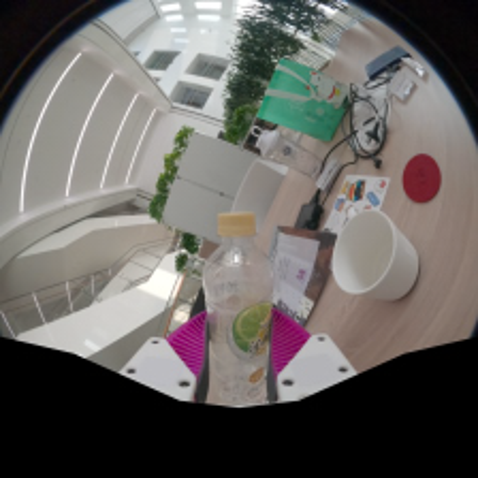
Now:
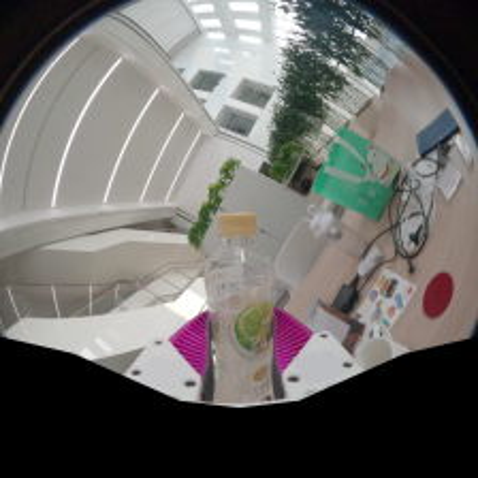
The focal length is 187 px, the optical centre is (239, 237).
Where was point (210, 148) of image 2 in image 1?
[165, 124]
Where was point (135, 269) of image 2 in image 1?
[105, 258]
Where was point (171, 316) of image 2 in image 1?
[147, 299]
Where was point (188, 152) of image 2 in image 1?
[144, 131]
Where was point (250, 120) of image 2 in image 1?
[205, 92]
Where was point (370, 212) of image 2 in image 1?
[321, 131]
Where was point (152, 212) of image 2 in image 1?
[113, 196]
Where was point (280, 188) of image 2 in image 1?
[236, 150]
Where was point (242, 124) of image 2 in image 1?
[197, 98]
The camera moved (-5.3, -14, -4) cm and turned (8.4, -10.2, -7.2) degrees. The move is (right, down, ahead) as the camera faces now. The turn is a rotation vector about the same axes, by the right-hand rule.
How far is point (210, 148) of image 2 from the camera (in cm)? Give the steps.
Match in image 1: (165, 124)
Lens distortion: too large to triangulate
Depth ~ 770.0 cm
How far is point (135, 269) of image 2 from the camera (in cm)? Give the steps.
Match in image 1: (105, 258)
Lens distortion: too large to triangulate
Depth ~ 554.4 cm
